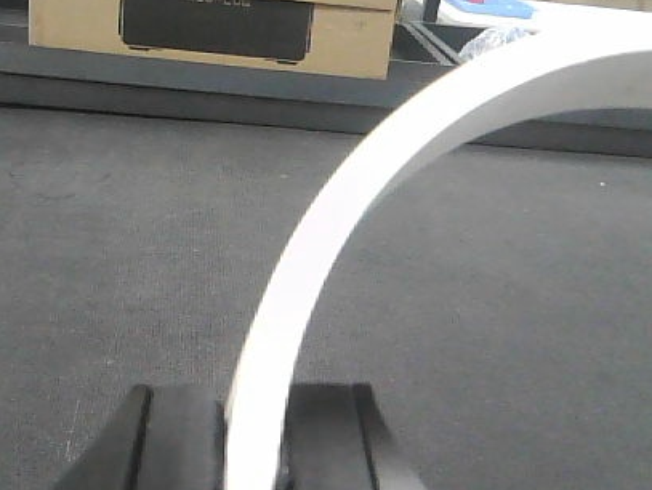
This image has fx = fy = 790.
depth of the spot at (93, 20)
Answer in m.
0.946
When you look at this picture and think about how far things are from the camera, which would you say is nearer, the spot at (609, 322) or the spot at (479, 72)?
spot at (479, 72)
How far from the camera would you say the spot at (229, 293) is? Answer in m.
0.642
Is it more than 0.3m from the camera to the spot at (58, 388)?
yes
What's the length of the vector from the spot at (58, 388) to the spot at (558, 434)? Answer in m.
0.331
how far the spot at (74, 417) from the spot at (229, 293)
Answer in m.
0.189
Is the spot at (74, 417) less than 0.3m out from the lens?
no
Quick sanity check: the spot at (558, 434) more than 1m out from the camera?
no
